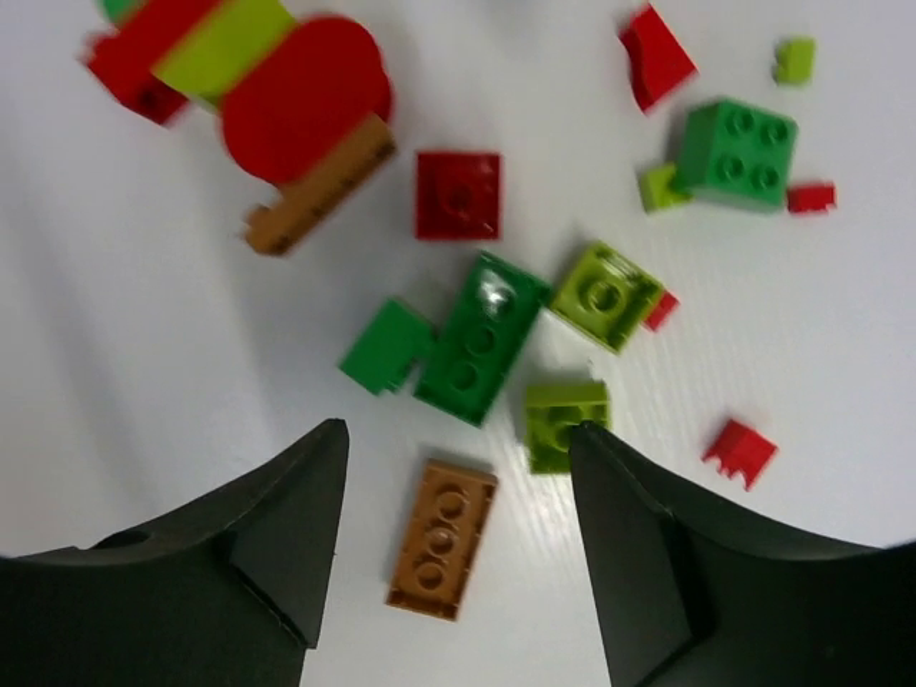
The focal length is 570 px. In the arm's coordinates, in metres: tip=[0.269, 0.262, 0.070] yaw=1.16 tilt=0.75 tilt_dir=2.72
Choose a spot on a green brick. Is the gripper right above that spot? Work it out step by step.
Green brick: at (606, 296)
Going straight down, the gripper lands at: (457, 384)
Gap right in the image ~ 0.057 m
Gap up in the image ~ 0.035 m
Image right, in the arm's axes = (cos(yaw), sin(yaw)) = (cos(1.16), sin(1.16)) = (0.399, 0.917)
Image up, in the arm's axes = (-sin(yaw), cos(yaw)) = (-0.917, 0.399)
Move = gap right * image right + gap up * image up = 0.057 * (0.399, 0.917) + 0.035 * (-0.917, 0.399) = (-0.009, 0.066) m
Goal = tip + move = (0.269, 0.262) + (-0.009, 0.066) = (0.260, 0.328) m
Distance to move = sqrt((-0.009)**2 + 0.066**2) = 0.067 m
Lined up (within 0.02 m)? 0.067 >= 0.02, so no
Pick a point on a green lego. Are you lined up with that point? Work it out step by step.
Green lego: at (501, 299)
Going straight down, the gripper lands at: (457, 384)
Gap right in the image ~ 0.018 m
Gap up in the image ~ 0.034 m
Image right, in the arm's axes = (cos(yaw), sin(yaw)) = (cos(1.16), sin(1.16)) = (0.399, 0.917)
Image up, in the arm's axes = (-sin(yaw), cos(yaw)) = (-0.917, 0.399)
Move = gap right * image right + gap up * image up = 0.018 * (0.399, 0.917) + 0.034 * (-0.917, 0.399) = (-0.024, 0.030) m
Goal = tip + move = (0.269, 0.262) + (-0.024, 0.030) = (0.245, 0.292) m
Distance to move = sqrt((-0.024)**2 + 0.030**2) = 0.038 m
Lined up (within 0.02 m)? 0.038 >= 0.02, so no
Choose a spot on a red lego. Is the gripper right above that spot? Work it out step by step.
Red lego: at (660, 63)
Going straight down, the gripper lands at: (457, 384)
Gap right in the image ~ 0.077 m
Gap up in the image ~ 0.121 m
Image right, in the arm's axes = (cos(yaw), sin(yaw)) = (cos(1.16), sin(1.16)) = (0.399, 0.917)
Image up, in the arm's axes = (-sin(yaw), cos(yaw)) = (-0.917, 0.399)
Move = gap right * image right + gap up * image up = 0.077 * (0.399, 0.917) + 0.121 * (-0.917, 0.399) = (-0.080, 0.119) m
Goal = tip + move = (0.269, 0.262) + (-0.080, 0.119) = (0.189, 0.381) m
Distance to move = sqrt((-0.080)**2 + 0.119**2) = 0.143 m
Lined up (within 0.02 m)? 0.143 >= 0.02, so no
